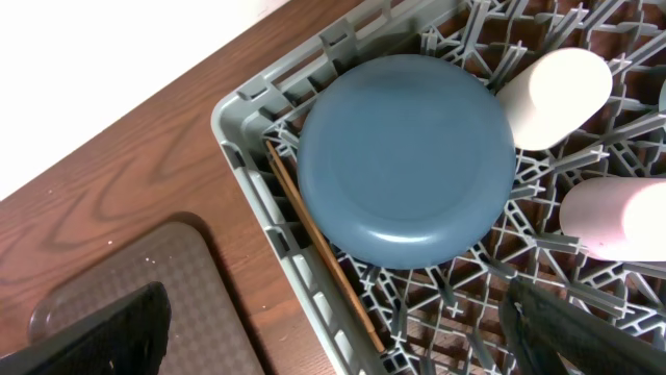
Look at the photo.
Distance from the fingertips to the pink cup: 0.26 m.
